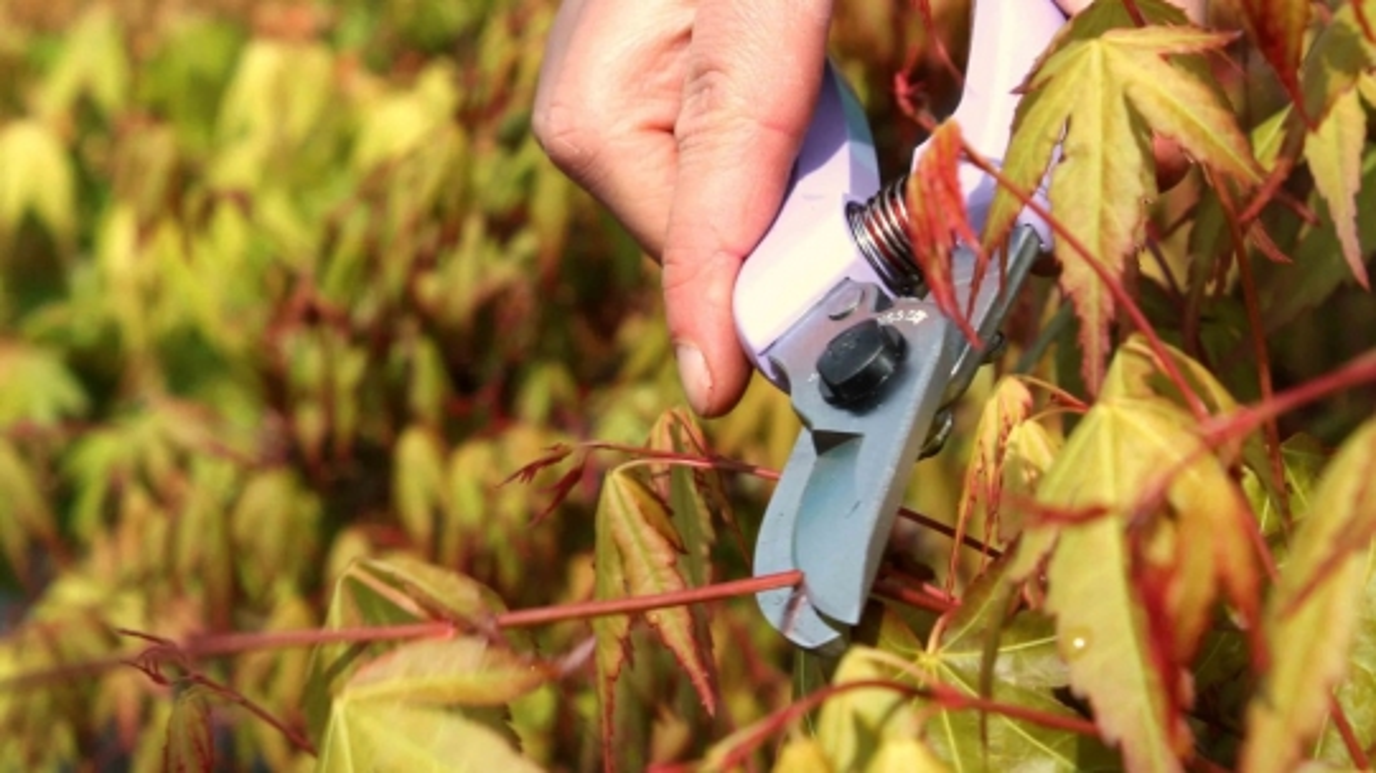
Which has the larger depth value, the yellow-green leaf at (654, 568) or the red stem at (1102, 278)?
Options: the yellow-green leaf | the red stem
the yellow-green leaf
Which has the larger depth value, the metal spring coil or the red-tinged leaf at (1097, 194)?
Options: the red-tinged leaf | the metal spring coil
the metal spring coil
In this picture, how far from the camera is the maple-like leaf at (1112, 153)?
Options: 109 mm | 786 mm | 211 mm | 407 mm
407 mm
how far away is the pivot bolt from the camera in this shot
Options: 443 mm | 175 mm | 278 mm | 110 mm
443 mm
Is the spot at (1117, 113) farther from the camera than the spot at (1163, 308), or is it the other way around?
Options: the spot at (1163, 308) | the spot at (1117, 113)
the spot at (1163, 308)
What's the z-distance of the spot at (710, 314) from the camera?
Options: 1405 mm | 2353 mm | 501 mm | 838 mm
501 mm
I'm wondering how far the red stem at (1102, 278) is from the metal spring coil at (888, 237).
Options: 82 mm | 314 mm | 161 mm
82 mm
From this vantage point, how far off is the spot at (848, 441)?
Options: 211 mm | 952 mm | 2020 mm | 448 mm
448 mm
